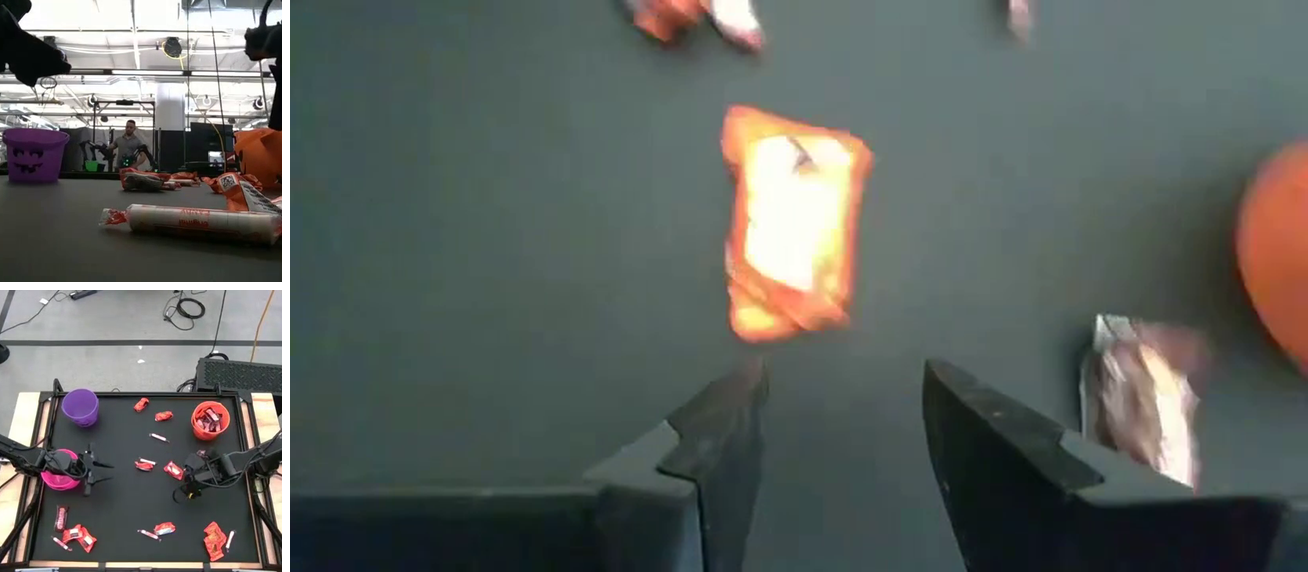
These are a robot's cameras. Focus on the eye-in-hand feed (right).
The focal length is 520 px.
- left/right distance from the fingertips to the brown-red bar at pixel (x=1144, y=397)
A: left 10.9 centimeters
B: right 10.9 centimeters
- B
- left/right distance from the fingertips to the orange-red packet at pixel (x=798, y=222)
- Left 1.2 centimeters.
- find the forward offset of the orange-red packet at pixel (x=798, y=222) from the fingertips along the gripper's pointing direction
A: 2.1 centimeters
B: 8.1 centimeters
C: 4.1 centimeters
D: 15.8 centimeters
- B
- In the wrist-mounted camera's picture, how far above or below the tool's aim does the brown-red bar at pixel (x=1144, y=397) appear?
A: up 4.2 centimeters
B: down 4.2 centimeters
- B
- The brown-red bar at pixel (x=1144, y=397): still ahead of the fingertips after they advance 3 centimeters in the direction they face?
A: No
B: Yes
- B
